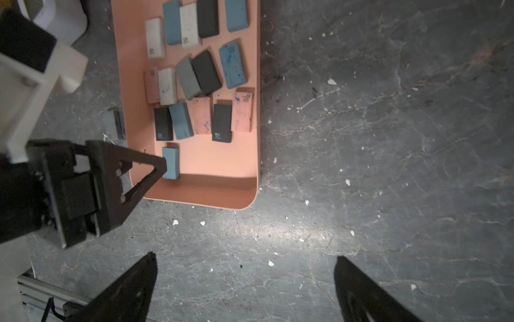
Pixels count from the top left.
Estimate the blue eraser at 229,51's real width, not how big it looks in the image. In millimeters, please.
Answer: approx. 25 millimeters
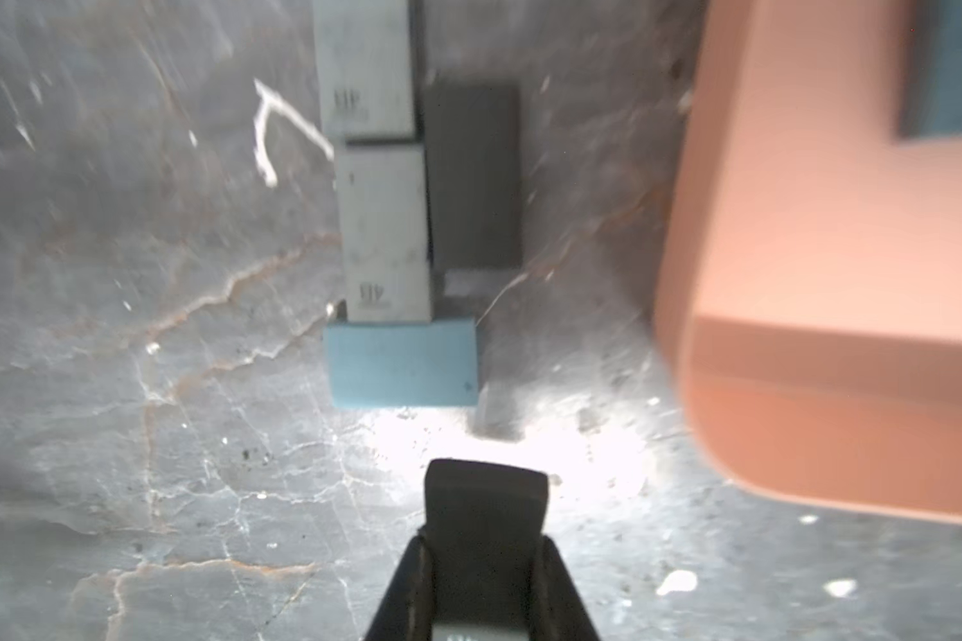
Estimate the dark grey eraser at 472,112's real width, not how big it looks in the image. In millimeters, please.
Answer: approx. 25 millimeters
